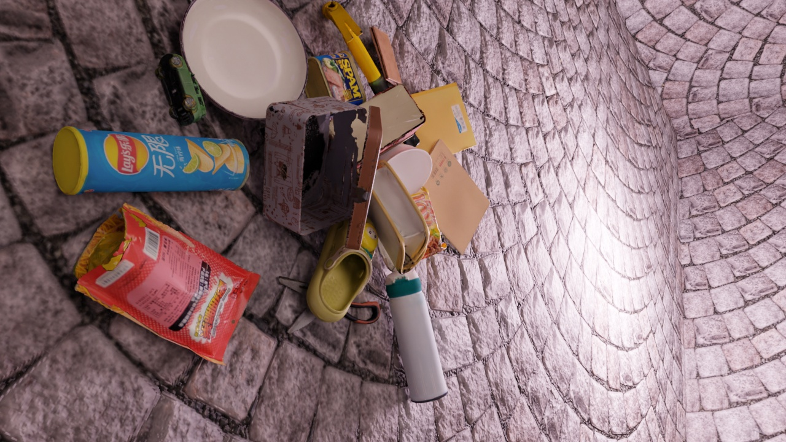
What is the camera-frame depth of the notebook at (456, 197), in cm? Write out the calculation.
Edges: (439, 140), (462, 254)
Real size parallel to the image plane ≈ 24.2 cm
Size in pixels = √((462 - 439)² + (254 - 140)²) = 116 px
Focal length ≈ 560 px
Distance from the camera = focal length × real size / size in pixels = 560 × 24.2 / 116 = 116.8 cm
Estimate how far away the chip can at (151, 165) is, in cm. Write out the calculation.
Edges: (51, 160), (249, 160)
Real size parallel to the image plane ≈ 23.3 cm
Size in pixels = 249 - 51 = 198 px
Distance from the camera = focal length × real size / size in pixels = 560 × 23.3 / 198 = 65.9 cm
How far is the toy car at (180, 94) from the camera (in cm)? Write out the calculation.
Edges: (168, 53), (192, 123)
Real size parallel to the image plane ≈ 9.4 cm
Size in pixels = √((192 - 168)² + (123 - 53)²) = 74 px
Distance from the camera = focal length × real size / size in pixels = 560 × 9.4 / 74 = 71.1 cm
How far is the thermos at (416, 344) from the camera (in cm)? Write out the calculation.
Edges: (400, 274), (430, 401)
Real size parallel to the image plane ≈ 22.7 cm
Size in pixels = √((430 - 400)² + (401 - 274)²) = 130 px
Distance from the camera = focal length × real size / size in pixels = 560 × 22.7 / 130 = 97.8 cm
